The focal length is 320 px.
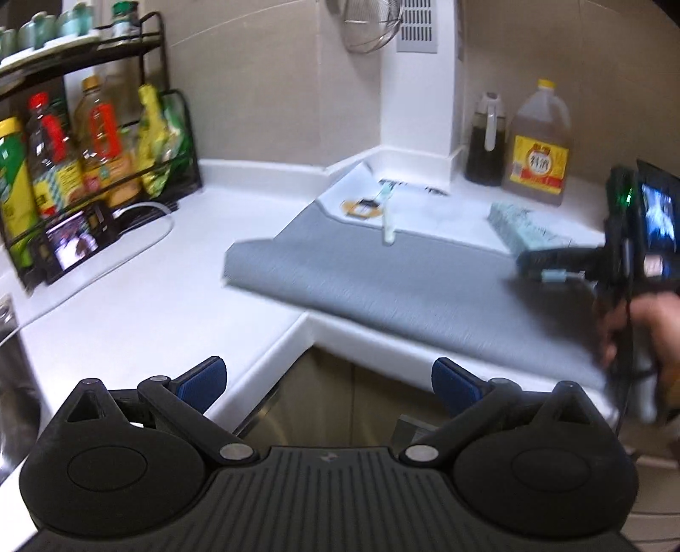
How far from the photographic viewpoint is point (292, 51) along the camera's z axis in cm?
37.6

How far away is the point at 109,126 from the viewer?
382mm

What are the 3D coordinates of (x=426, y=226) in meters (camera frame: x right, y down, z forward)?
(0.128, -0.076, 0.413)

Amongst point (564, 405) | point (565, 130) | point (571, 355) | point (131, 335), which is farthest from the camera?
point (565, 130)

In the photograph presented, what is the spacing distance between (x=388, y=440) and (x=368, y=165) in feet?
1.468

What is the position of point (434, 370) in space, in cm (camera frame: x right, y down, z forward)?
(4.7, 4.0, 13.5)

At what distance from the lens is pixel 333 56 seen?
1.276 ft

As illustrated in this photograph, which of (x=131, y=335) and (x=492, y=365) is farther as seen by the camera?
(x=131, y=335)

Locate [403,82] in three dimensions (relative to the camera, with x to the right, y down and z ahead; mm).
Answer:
(141, -392, 521)

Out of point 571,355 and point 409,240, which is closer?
point 571,355

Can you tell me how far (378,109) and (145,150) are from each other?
0.464 m

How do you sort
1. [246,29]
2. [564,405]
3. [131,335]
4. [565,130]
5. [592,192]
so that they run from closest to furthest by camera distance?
[564,405] < [131,335] < [246,29] < [565,130] < [592,192]

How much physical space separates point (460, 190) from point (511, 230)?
0.240m

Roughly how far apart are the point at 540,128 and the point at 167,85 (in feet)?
2.434

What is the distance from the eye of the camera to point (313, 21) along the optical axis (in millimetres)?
334

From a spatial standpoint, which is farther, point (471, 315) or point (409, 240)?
point (409, 240)

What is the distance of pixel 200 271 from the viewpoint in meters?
0.353

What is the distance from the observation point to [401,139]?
0.592m

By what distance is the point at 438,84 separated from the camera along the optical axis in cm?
49.1

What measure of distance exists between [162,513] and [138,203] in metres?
0.571

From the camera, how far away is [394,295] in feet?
0.841

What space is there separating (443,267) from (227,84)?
1.536 ft

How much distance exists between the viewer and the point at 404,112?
1.824 feet
